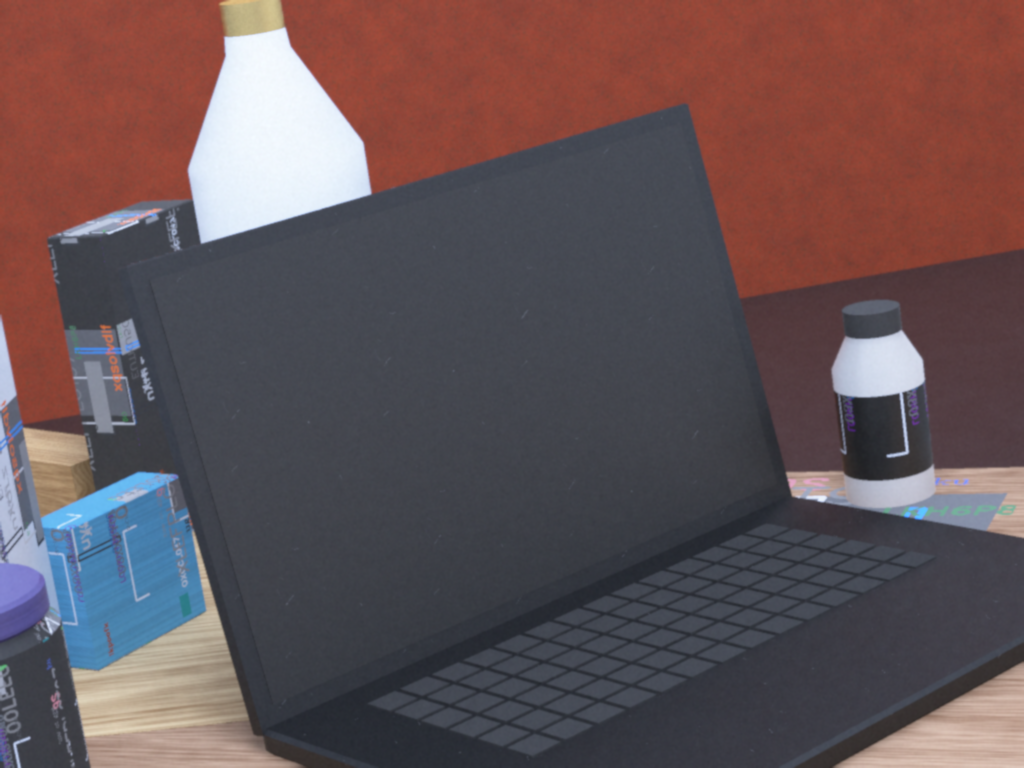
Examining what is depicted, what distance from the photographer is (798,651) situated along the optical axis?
1111 millimetres

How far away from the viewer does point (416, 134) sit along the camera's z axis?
478.0cm

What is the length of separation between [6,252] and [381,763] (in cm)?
378.8

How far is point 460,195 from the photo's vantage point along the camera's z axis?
1.207m

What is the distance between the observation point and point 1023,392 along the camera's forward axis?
13.282 ft

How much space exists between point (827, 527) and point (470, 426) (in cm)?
19.9

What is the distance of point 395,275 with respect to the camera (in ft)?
3.866

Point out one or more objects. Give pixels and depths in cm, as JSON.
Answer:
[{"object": "bottle", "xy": [882, 410], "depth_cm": 130.8}, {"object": "box", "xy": [123, 568], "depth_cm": 126.2}]

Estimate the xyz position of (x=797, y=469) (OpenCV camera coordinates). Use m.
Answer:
(0.435, 0.130, 3.824)

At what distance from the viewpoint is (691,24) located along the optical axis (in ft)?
15.784

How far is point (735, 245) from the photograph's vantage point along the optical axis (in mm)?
4926

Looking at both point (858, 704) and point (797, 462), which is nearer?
point (858, 704)

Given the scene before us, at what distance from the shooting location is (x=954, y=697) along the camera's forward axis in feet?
3.485

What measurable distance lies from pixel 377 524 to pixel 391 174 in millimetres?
3664

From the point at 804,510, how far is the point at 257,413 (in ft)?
1.055

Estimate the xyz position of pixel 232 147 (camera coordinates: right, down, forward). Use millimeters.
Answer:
(-135, -115, 1218)

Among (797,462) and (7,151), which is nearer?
(797,462)

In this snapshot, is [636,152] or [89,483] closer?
[636,152]
